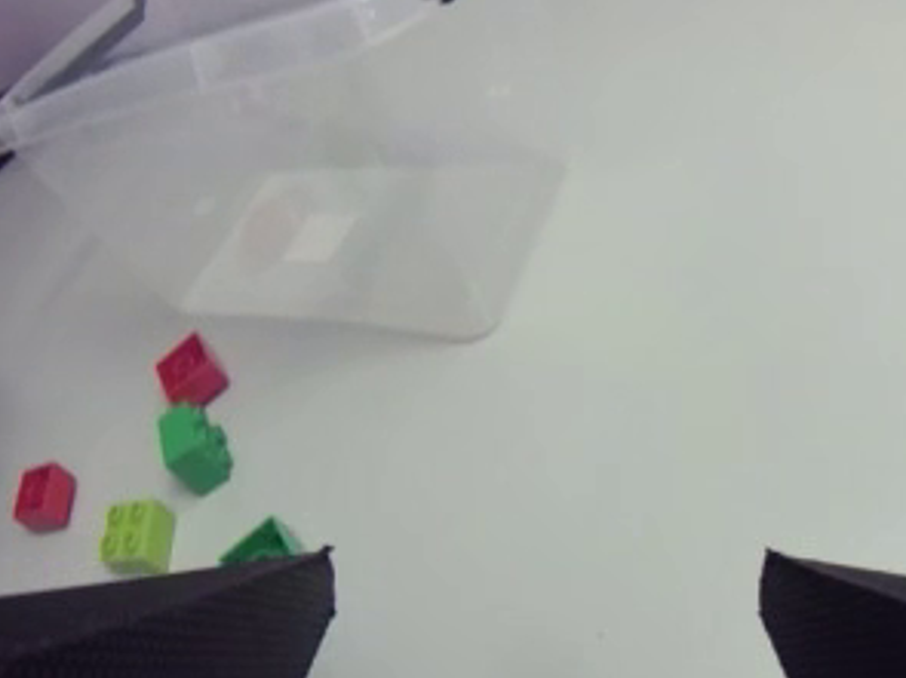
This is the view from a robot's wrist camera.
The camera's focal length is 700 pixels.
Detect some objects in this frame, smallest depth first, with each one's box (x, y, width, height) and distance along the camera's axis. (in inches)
green toy brick: [221, 518, 83, 46], 10.5 in
lime green toy brick: [98, 500, 77, 74], 11.0 in
lime green toy brick: [160, 405, 73, 89], 11.3 in
red toy brick: [12, 463, 65, 71], 12.1 in
red toy brick: [157, 334, 70, 71], 13.2 in

